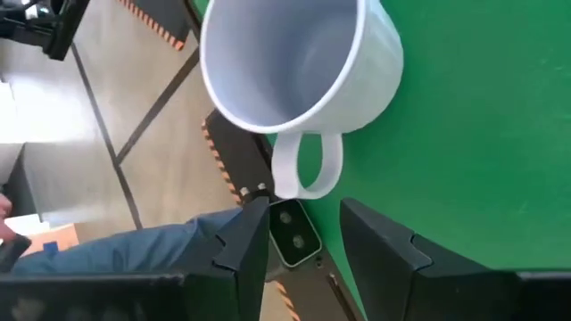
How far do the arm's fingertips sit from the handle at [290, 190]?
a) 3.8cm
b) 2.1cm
a
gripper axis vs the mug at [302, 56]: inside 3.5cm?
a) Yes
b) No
b
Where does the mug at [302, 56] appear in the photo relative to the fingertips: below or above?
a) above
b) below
a
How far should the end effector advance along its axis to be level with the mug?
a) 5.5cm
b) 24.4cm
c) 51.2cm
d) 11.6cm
d
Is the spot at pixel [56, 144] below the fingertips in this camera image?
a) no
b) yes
a
